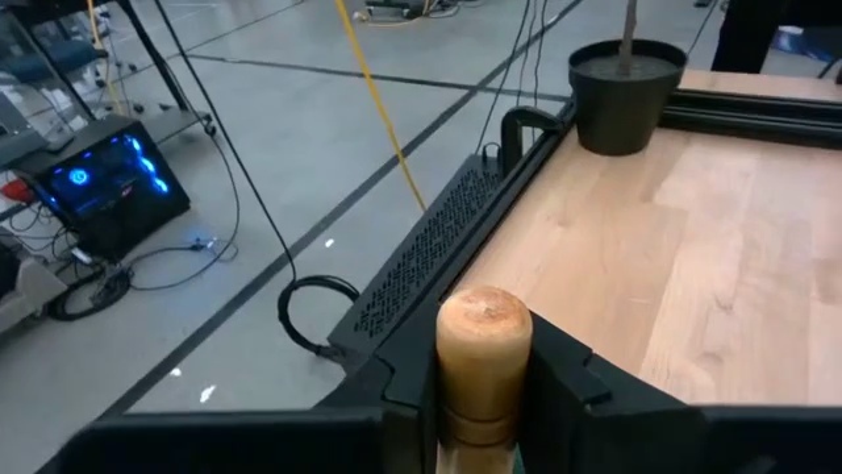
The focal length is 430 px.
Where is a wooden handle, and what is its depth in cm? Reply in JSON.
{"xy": [483, 324], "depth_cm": 7.5}
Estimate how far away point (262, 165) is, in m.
2.395
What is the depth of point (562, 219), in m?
0.428
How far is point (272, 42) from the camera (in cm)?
413.2
